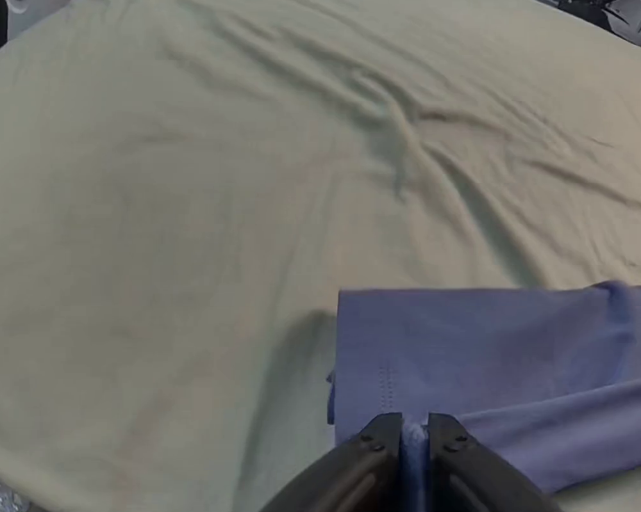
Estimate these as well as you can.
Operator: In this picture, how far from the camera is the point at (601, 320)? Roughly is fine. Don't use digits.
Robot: Seventeen centimetres.
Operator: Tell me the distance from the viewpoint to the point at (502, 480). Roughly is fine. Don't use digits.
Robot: Six centimetres.
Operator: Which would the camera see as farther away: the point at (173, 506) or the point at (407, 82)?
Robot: The point at (407, 82).
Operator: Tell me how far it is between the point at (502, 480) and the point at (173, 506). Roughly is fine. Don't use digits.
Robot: Fourteen centimetres.
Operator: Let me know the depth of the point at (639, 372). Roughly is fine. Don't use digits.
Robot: Fifteen centimetres.
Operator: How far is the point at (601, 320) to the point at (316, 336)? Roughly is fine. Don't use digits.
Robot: Seventeen centimetres.
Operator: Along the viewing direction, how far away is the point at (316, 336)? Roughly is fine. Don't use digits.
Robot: Eighteen centimetres.
